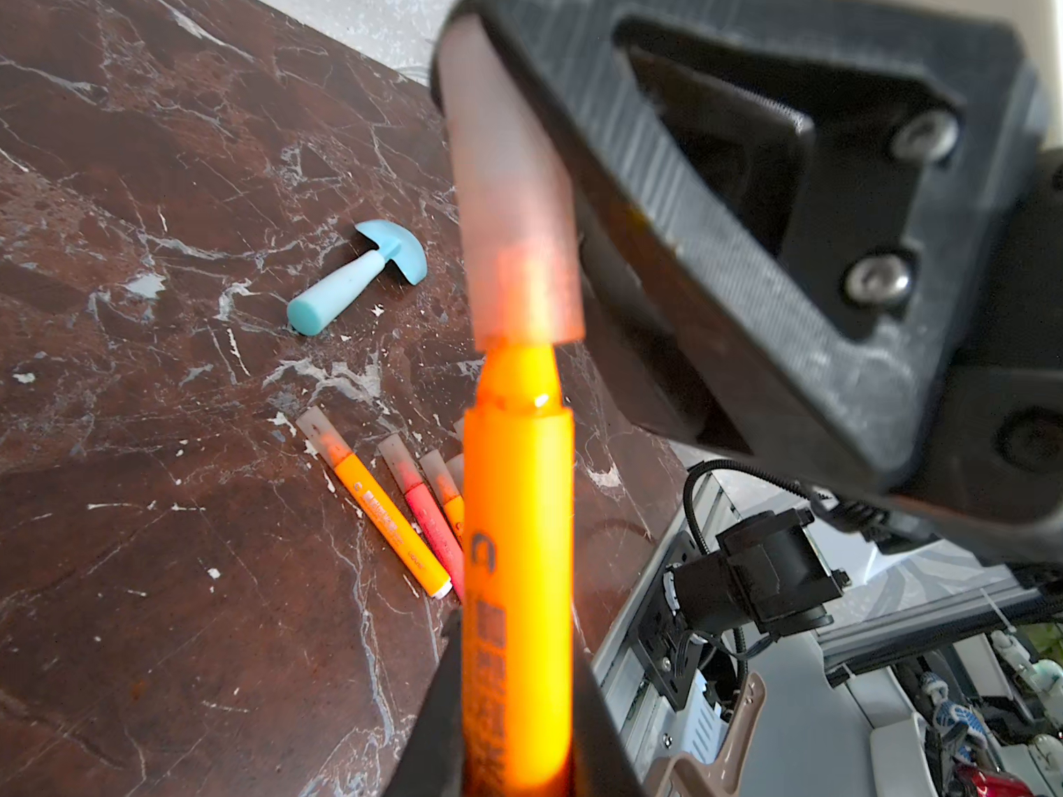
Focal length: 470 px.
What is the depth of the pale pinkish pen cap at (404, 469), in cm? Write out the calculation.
Actual size ~ 3.6 cm
Edge pixels: (386, 438), (414, 486)
Size in the image = sqrt((414 - 386)**2 + (486 - 438)**2) = 56 px
Depth = focal length * actual size / size in the image = 470 * 3.6 / 56 = 30.2 cm
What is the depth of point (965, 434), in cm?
6.3
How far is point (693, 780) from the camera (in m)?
0.32
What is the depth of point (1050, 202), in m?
0.07
